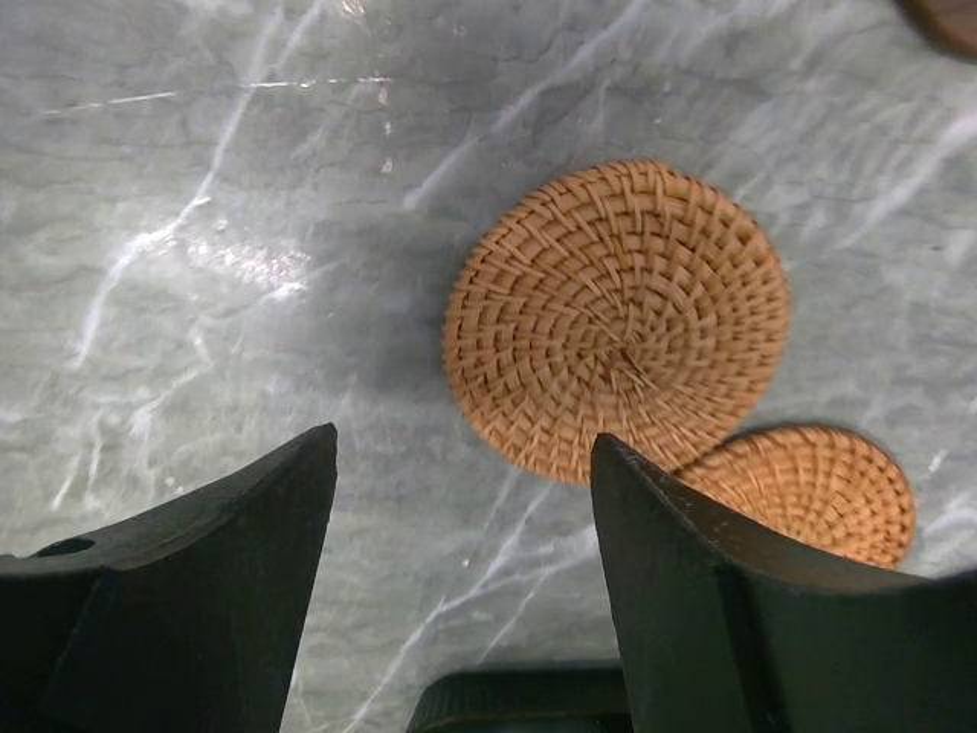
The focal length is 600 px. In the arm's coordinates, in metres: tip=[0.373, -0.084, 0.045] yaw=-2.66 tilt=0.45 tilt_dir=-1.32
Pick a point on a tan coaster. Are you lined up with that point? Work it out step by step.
Tan coaster: pixel (622, 304)
Going straight down, the gripper lands at: (456, 391)
Error right in the image ≈ 0.046 m
Error up in the image ≈ 0.027 m
Image right, in the arm's axes = (cos(yaw), sin(yaw)) = (cos(-2.66), sin(-2.66)) = (-0.886, -0.463)
Image up, in the arm's axes = (-sin(yaw), cos(yaw)) = (0.463, -0.886)
Move = error right · image right + error up · image up = 0.046 · (-0.886, -0.463) + 0.027 · (0.463, -0.886) = (-0.028, -0.045) m
Goal = tip + move = (0.373, -0.084) + (-0.028, -0.045) = (0.345, -0.129) m
Length of the move = √((-0.028)² + (-0.045)²) = 0.053 m
Lined up (within 0.02 m)? 0.053 ≥ 0.02, so no
